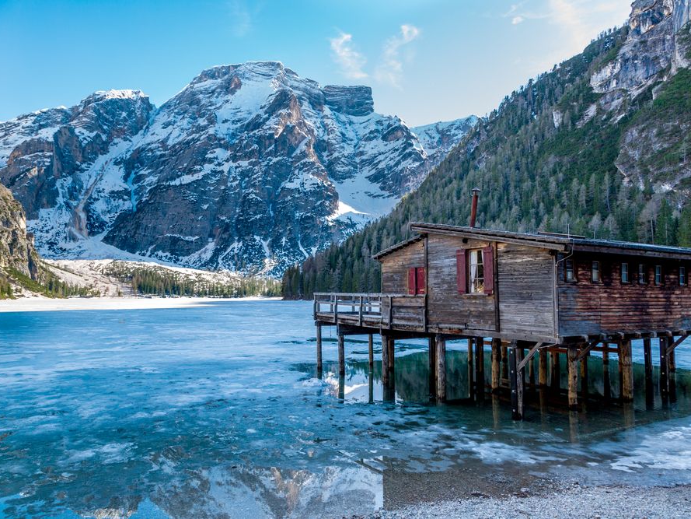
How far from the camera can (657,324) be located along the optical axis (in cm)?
2410

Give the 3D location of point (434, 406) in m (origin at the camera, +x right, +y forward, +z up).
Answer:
(4.38, 24.25, -7.23)

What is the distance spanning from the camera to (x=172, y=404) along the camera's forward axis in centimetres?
2479

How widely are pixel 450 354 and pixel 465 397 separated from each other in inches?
688

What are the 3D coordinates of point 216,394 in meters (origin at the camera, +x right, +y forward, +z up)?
(-7.20, 27.20, -7.50)

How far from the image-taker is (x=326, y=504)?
12.5 metres

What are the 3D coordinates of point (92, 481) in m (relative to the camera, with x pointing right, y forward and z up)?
(-7.46, 14.32, -6.54)

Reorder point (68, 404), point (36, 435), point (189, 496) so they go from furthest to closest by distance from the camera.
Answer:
point (68, 404) > point (36, 435) > point (189, 496)

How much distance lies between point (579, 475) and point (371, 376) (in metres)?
17.2

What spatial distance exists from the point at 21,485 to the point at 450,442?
13739mm

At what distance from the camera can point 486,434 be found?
62.0 feet

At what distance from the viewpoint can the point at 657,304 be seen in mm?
24132

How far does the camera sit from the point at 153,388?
1137 inches

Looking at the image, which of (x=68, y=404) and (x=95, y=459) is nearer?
(x=95, y=459)

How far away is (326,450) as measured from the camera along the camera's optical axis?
56.0 feet

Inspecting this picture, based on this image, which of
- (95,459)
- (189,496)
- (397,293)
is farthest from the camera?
(397,293)

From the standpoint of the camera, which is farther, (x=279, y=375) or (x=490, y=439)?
(x=279, y=375)

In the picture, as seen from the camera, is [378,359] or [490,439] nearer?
[490,439]

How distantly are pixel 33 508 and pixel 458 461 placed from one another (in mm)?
12007

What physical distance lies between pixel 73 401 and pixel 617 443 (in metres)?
25.1

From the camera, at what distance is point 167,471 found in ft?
49.4

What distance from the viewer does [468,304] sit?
74.3ft

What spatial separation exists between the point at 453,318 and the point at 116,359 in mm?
30840
